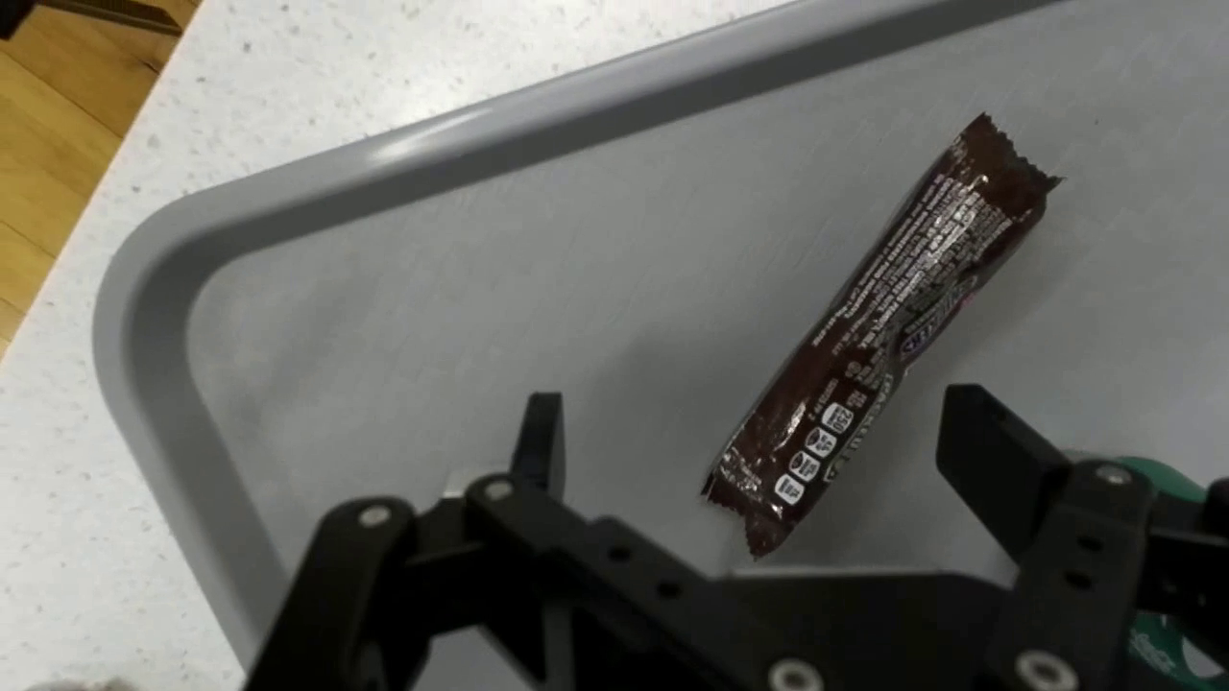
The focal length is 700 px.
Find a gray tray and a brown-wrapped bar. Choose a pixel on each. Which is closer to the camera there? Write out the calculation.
Gray tray: pixel (590, 241), depth ≈ 21.9 cm
Brown-wrapped bar: pixel (971, 212), depth ≈ 18.6 cm
Comparison: 18.6 < 21.9
Closer: brown-wrapped bar
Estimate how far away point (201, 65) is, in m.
0.210
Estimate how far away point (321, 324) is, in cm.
22.9
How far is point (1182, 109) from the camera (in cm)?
20.2
